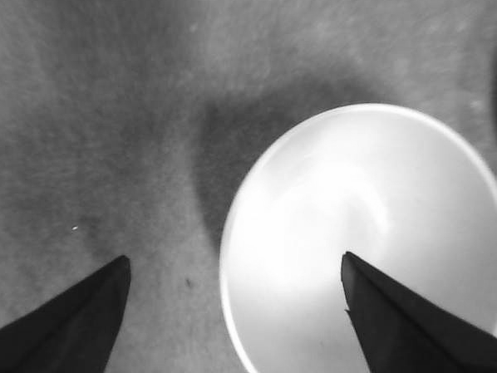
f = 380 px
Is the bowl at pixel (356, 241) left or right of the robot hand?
right
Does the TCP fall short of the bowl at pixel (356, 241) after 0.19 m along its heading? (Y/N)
N.
